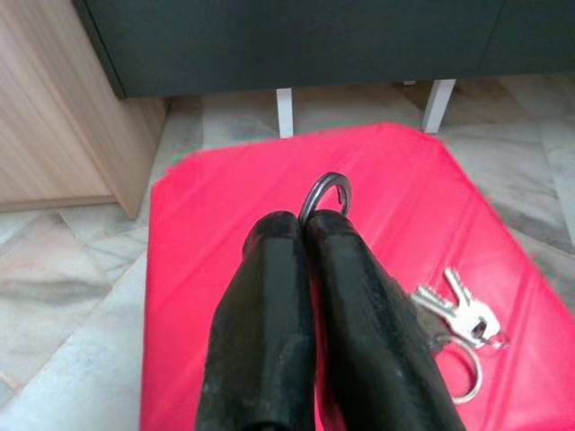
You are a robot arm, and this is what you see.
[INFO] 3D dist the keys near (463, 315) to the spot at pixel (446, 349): 1.0 inches
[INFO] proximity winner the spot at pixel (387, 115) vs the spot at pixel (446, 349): the spot at pixel (446, 349)
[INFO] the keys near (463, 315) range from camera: 8.3 inches
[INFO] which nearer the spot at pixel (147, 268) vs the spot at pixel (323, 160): the spot at pixel (147, 268)
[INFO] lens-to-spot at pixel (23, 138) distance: 26.1 inches
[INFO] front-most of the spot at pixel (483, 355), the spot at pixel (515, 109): the spot at pixel (483, 355)
